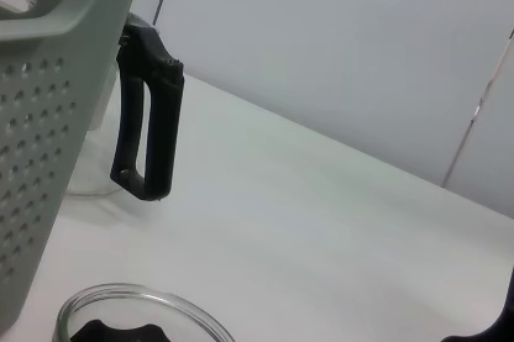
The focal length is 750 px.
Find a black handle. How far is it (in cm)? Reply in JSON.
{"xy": [146, 64], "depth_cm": 46.7}
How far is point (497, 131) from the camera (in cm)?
84.3
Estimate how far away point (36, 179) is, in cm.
29.0
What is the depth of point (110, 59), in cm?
30.9
